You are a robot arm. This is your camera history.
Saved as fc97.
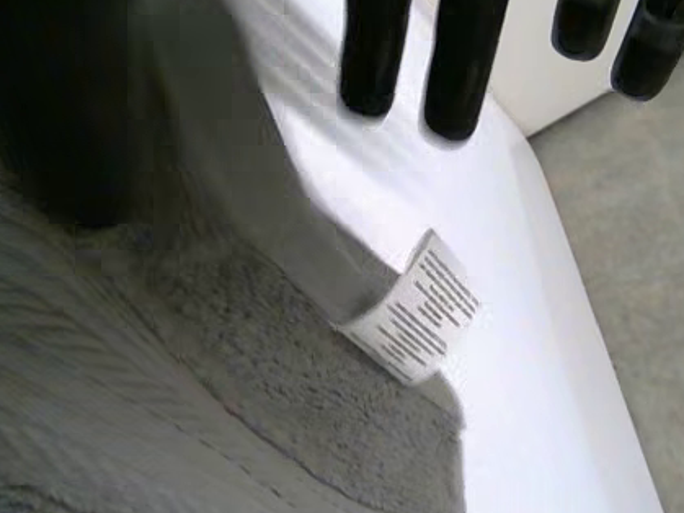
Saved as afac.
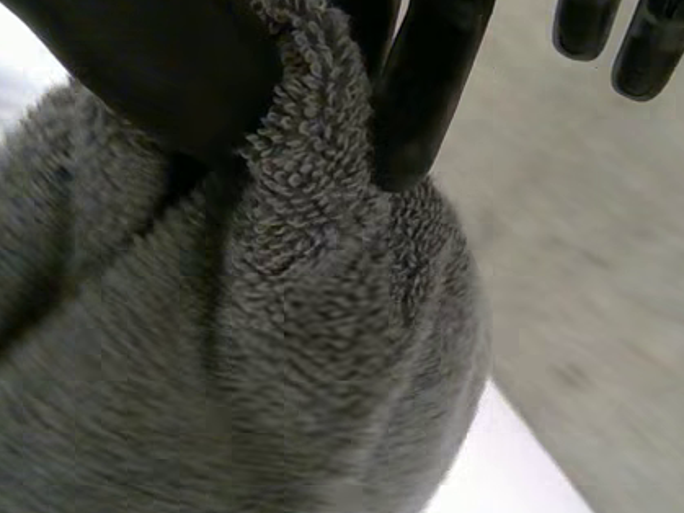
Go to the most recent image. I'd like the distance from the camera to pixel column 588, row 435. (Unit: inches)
25.1 inches

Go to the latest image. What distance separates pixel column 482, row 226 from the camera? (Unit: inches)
28.2 inches

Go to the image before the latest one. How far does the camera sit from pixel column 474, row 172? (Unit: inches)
20.4 inches

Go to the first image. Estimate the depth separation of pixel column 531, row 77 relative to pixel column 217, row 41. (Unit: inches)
19.0 inches

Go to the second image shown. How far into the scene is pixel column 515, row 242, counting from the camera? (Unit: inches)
27.3 inches

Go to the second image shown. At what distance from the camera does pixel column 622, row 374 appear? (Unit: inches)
24.6 inches

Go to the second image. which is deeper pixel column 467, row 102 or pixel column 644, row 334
pixel column 467, row 102

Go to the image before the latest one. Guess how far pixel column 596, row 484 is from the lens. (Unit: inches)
17.1 inches

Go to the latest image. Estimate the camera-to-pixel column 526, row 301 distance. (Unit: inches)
26.9 inches

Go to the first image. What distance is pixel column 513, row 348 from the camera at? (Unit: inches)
16.3 inches

